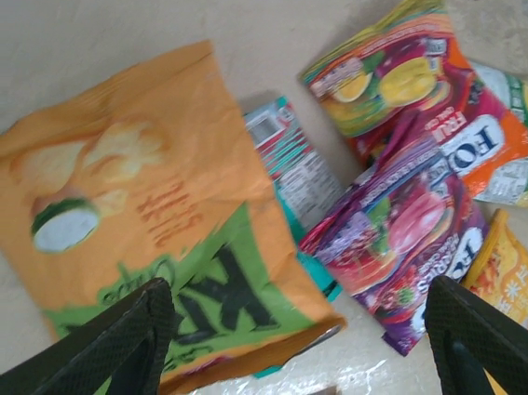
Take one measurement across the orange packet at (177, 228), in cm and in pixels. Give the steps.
Real size ~ 14.0 cm
Opposite edges: (33, 298), (272, 183)
Size in pixels = sqrt((272 - 33)**2 + (298 - 183)**2) = 265 px
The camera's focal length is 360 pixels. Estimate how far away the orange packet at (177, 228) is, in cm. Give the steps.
Distance = focal length * real size / size in pixels = 360 * 14.0 / 265 = 19.0 cm
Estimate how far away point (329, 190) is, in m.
0.26
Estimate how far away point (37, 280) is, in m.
0.19
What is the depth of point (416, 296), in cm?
26.4
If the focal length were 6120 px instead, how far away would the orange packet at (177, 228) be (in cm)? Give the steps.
Distance = focal length * real size / size in pixels = 6120 * 14.0 / 265 = 323.3 cm
